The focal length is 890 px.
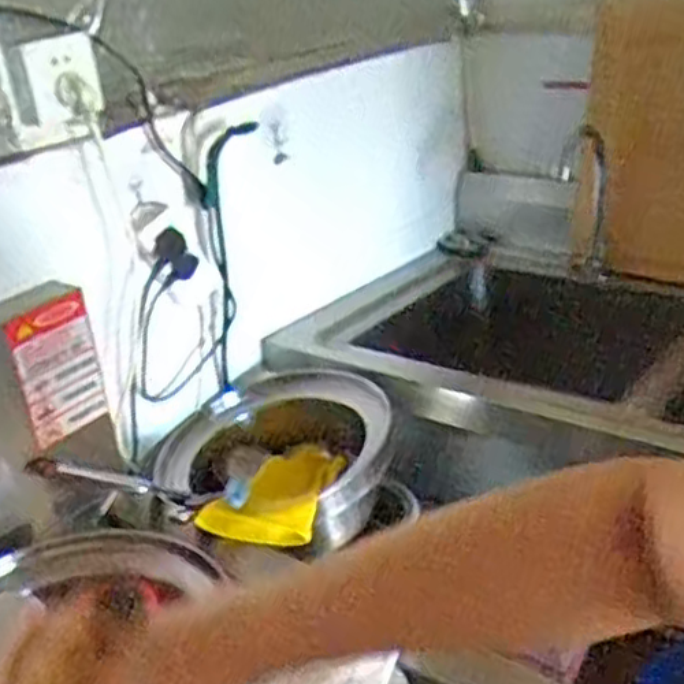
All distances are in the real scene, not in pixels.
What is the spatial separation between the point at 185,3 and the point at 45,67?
0.23 meters

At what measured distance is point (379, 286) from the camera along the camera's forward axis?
224.8 cm

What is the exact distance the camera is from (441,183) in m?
1.97

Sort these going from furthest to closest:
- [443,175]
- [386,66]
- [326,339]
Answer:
[443,175], [386,66], [326,339]

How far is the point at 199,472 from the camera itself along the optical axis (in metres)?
1.22

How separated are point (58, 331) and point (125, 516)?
0.26 meters

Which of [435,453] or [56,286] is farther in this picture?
[435,453]

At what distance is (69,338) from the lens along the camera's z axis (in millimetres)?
1025

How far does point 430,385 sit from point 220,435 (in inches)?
12.14

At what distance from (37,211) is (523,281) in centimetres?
114.2

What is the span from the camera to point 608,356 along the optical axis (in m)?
1.92

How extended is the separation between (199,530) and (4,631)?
0.804 ft

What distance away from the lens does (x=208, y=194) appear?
1214mm

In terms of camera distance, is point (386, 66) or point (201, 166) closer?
point (201, 166)

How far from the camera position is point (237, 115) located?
1.38m

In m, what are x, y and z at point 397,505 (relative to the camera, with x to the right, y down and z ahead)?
(0.083, 0.247, 1.353)

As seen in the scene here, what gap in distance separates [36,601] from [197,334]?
0.50 metres

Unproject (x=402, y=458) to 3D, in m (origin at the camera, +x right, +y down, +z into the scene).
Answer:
(0.089, 0.171, 1.310)

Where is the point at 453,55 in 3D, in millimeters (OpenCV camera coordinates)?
(243, -626, 1939)

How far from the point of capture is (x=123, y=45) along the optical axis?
3.497 feet

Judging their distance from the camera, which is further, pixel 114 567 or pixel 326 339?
pixel 326 339

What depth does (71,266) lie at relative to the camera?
1082 mm

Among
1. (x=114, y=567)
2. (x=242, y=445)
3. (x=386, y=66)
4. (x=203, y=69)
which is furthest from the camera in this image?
(x=386, y=66)
